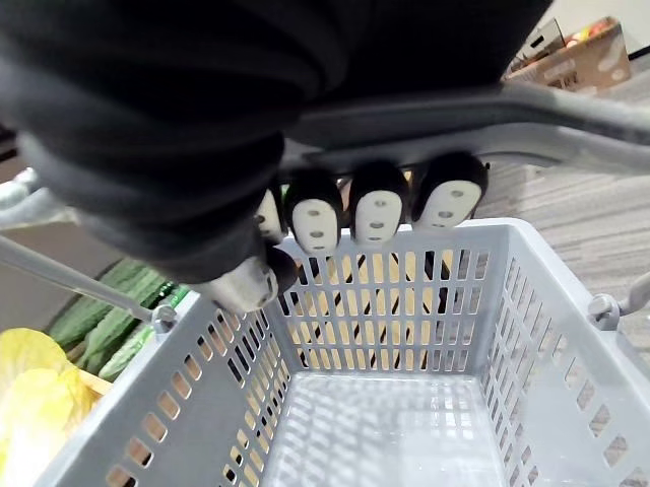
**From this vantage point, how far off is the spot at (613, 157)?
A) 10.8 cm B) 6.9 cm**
B

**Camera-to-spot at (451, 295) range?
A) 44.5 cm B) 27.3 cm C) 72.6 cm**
B

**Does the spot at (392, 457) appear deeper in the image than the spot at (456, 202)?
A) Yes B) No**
A

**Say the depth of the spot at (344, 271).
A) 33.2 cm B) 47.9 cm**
A

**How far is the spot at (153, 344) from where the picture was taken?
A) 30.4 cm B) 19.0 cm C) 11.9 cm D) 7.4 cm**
B

